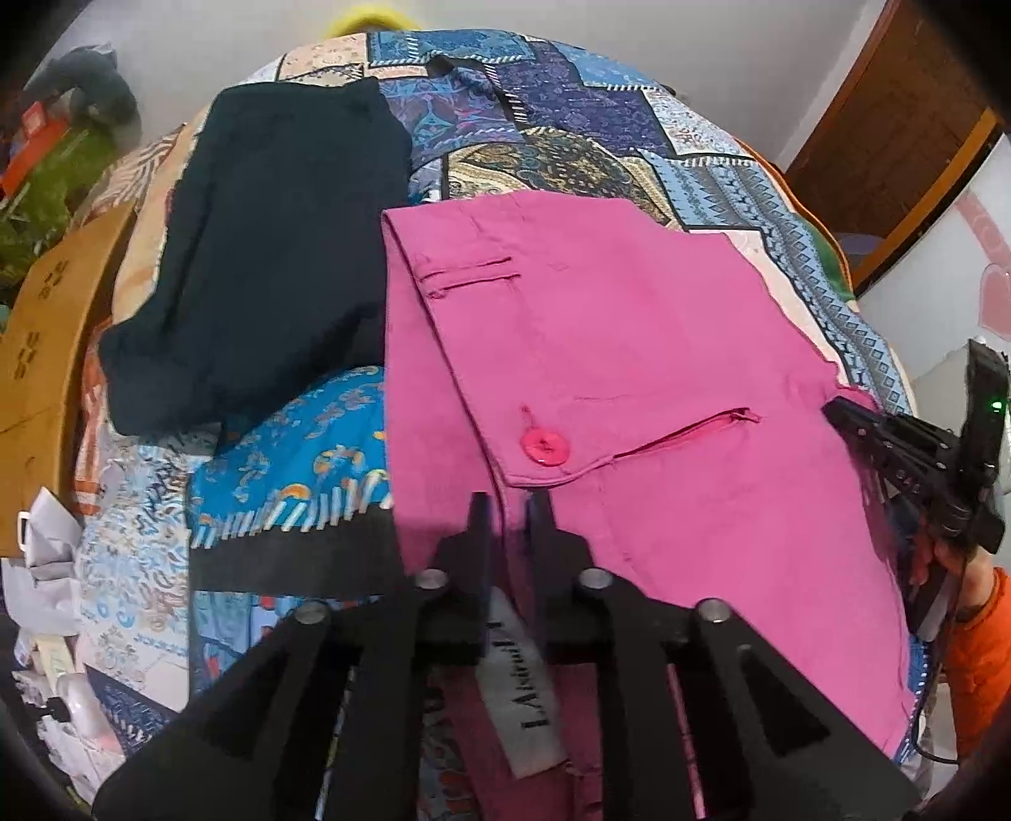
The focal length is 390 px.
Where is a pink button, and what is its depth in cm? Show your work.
Location: (545, 446)
Edge pixels: (523, 435), (567, 458)
Size in the image = √((567 - 523)² + (458 - 435)²) = 50 px
Real size ≈ 1.6 cm
Depth = focal length × real size / size in the image = 390 × 1.6 / 50 = 12.5 cm
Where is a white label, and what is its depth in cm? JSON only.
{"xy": [514, 679], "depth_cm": 8.0}
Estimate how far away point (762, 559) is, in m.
0.117
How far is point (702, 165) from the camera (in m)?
0.373
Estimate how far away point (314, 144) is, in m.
0.234
